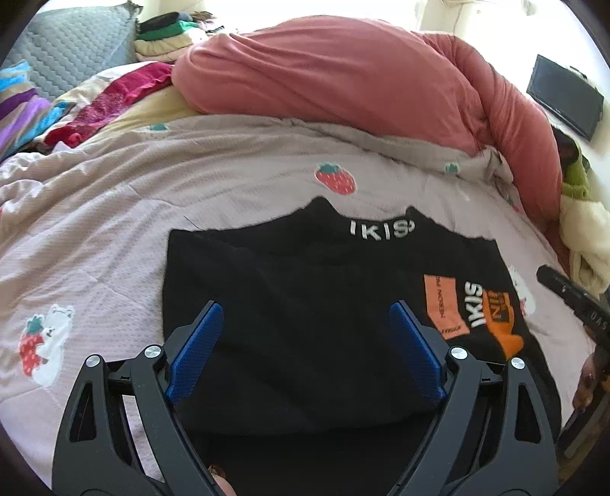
Roughly how far is pixel column 204, row 314 from pixel column 407, row 231 in the actual scene (metres)? Leave out the unit. Answer: 0.239
So how far away from us is pixel column 308, row 426 in this picture (metres)? Leave out the unit. Answer: 0.102
From this vantage point, how far off is pixel column 204, row 314 (metres)? Leave out the unit. Answer: 0.098
Give me the direct distance from pixel column 233, row 268 to pixel column 247, row 395. Use metres. Leave out the unit. Answer: 0.095
Tell me whether pixel column 247, row 395 is closer to the camera than pixel column 489, row 332. (Y/N) Answer: Y
Please give distance of pixel column 246, row 277 from pixel column 489, row 332. Use metres. Leave out the unit. Answer: 0.237
